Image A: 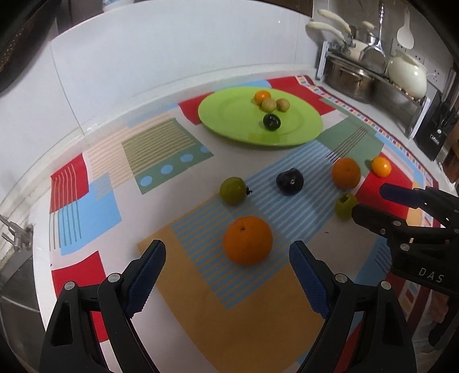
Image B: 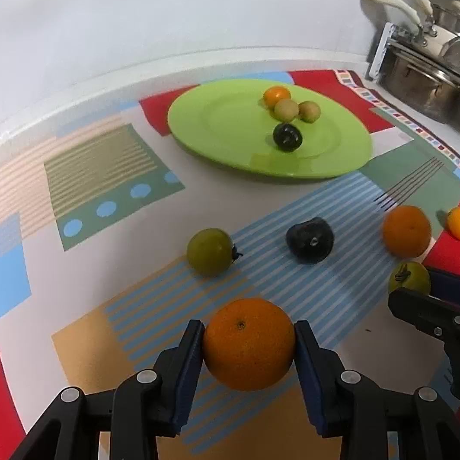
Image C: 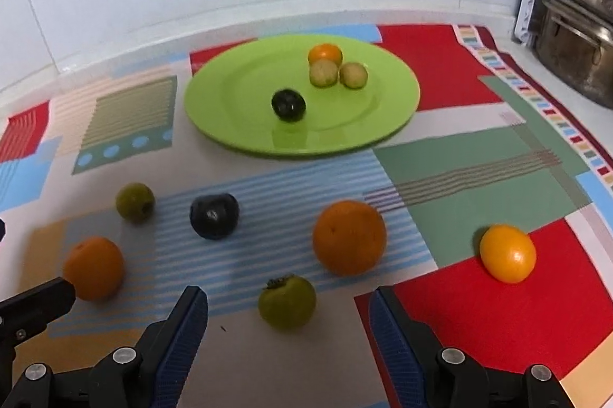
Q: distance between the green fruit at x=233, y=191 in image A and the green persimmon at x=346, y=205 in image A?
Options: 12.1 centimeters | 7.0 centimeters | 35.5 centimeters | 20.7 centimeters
12.1 centimeters
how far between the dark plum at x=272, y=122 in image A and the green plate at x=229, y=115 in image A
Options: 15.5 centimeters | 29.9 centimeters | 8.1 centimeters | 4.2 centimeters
8.1 centimeters
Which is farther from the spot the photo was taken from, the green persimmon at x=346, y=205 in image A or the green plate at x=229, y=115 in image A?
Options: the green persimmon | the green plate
the green plate
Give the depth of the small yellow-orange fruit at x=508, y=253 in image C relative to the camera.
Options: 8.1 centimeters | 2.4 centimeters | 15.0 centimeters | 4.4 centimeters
15.0 centimeters
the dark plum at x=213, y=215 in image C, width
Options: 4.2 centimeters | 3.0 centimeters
3.0 centimeters
